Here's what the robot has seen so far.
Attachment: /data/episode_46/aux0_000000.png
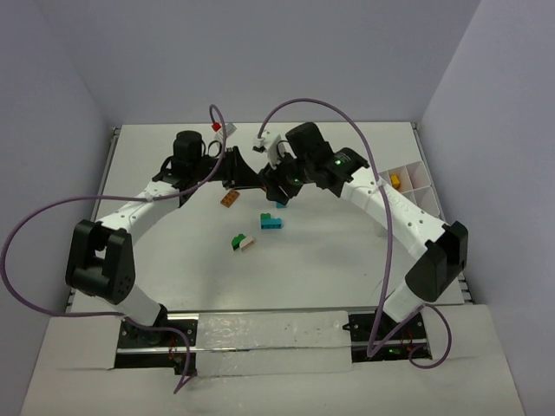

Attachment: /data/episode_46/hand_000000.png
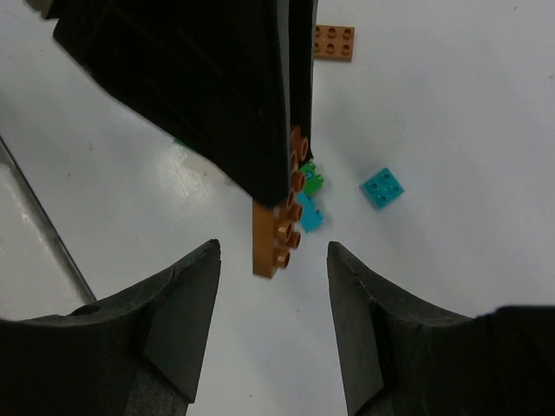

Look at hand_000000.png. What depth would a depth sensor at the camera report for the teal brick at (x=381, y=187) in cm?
Around 34.7 cm
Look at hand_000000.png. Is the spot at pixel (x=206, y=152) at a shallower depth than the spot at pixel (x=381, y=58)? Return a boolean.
True
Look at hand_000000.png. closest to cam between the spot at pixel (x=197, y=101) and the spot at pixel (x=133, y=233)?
The spot at pixel (x=197, y=101)
